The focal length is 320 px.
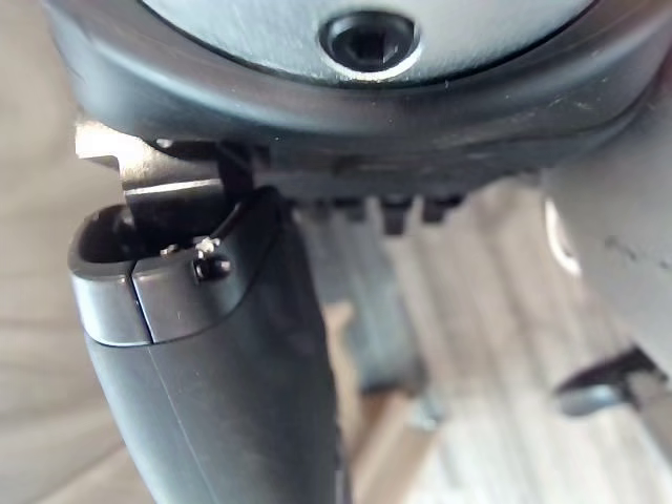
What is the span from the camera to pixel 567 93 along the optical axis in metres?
0.049

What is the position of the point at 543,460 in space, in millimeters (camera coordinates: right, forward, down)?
(430, 674, 436)

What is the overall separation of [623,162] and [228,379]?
0.445 ft

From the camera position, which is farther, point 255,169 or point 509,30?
point 255,169

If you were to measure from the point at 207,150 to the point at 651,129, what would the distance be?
0.124m

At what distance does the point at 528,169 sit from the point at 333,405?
0.071 metres

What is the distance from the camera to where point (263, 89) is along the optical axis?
0.152 feet

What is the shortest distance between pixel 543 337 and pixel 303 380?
0.701 m

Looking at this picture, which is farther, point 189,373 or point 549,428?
point 549,428

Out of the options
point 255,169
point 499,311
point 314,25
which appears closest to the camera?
point 314,25

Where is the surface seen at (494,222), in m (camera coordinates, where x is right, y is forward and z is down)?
(0.283, 0.592, -0.064)

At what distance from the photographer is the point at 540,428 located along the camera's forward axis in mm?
662

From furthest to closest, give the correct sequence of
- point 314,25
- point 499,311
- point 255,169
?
point 499,311
point 255,169
point 314,25

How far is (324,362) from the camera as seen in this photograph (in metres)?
0.075

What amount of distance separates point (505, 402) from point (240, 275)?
77.0cm

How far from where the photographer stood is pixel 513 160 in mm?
63

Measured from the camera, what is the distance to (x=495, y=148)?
0.061 m

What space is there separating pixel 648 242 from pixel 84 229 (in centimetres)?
12.8

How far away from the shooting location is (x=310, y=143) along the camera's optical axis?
54 mm

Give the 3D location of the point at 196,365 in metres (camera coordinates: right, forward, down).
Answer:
(-0.024, 0.052, 0.018)

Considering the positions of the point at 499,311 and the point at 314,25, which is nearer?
the point at 314,25

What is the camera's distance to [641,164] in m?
0.100

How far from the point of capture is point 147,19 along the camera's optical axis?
40 millimetres
